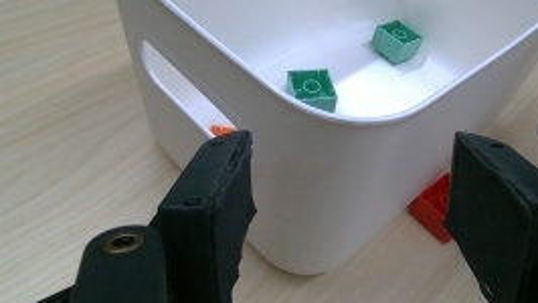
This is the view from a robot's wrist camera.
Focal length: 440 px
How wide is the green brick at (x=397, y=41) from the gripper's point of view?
3.7 cm
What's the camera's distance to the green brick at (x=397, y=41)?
36.9 cm
